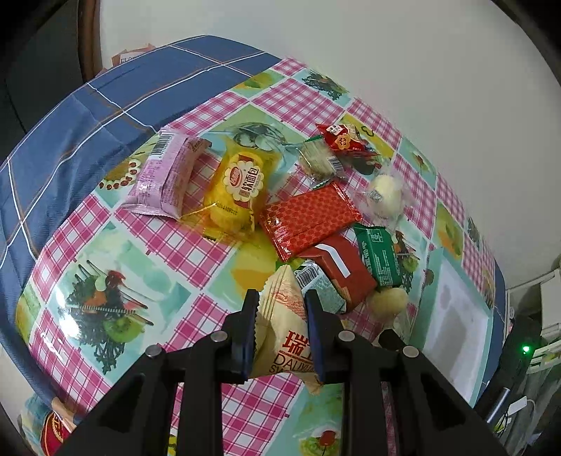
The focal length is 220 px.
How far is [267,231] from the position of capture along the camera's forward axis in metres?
0.21

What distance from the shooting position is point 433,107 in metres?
0.29

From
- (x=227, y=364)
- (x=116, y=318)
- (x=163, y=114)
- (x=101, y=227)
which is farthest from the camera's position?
(x=163, y=114)

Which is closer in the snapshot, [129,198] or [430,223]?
[129,198]

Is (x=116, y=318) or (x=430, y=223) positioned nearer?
(x=116, y=318)

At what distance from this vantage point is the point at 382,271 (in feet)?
0.70

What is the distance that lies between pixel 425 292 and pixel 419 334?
68 mm

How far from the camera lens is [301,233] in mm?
215

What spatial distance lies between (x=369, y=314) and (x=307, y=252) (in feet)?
0.35

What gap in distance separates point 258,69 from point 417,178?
38.0 cm

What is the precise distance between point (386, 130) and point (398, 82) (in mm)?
114

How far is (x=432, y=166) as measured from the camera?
1.236 ft

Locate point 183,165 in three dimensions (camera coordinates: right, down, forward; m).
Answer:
(-0.090, -0.071, 0.179)

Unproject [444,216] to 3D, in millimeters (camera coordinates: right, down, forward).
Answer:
(330, -49, 337)

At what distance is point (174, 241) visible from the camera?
0.598 ft

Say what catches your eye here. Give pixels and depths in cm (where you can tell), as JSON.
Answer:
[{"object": "red box", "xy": [340, 270], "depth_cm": 19.8}, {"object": "green box", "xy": [380, 256], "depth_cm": 22.0}, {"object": "cream Daliyuan packet", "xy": [284, 329], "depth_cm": 8.9}, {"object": "pink packet", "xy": [164, 175], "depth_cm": 16.5}, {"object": "blue checked cloth", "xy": [87, 115]}, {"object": "patterned tablecloth", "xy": [140, 252], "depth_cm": 16.7}]

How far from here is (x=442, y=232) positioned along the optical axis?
1.049 feet

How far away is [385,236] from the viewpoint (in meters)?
0.23
